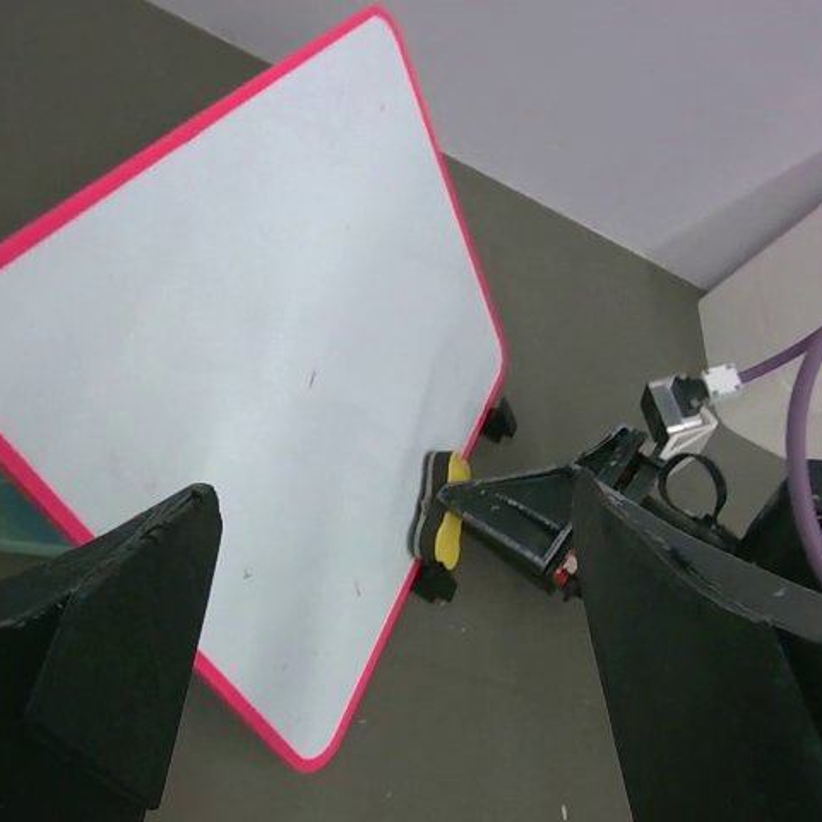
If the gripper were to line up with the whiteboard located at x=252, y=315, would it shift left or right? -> Left
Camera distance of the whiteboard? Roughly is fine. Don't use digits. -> Two hundred ninety-five millimetres
